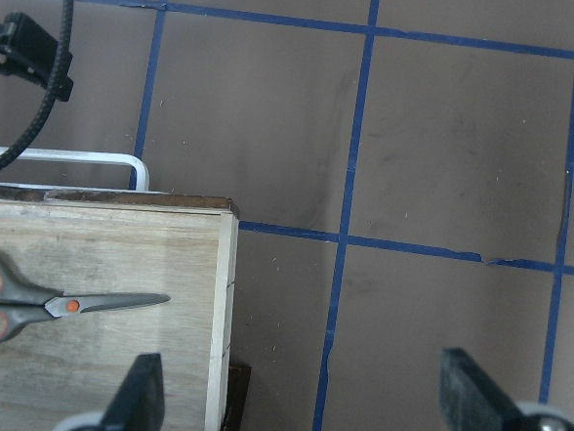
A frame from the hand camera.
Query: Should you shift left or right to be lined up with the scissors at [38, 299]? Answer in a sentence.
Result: Compared with the jaws, the scissors at [38, 299] is off to the left.
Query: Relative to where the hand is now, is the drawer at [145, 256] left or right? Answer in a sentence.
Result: In the photo, the drawer at [145, 256] is found to the left of the gripper.
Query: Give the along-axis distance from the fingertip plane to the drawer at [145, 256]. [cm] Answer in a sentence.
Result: Along the tool axis, the drawer at [145, 256] sits beyond the tool tip by 23.5 cm.
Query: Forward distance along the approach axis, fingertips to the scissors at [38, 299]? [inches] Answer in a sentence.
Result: Looking down the gripper's axis, the fingertips are behind the scissors at [38, 299] by 8.7 in.
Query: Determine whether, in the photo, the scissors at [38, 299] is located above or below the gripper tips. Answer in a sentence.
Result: The scissors at [38, 299] appears above the gripper tips in the photo.
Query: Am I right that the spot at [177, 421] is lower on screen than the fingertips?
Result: Yes.
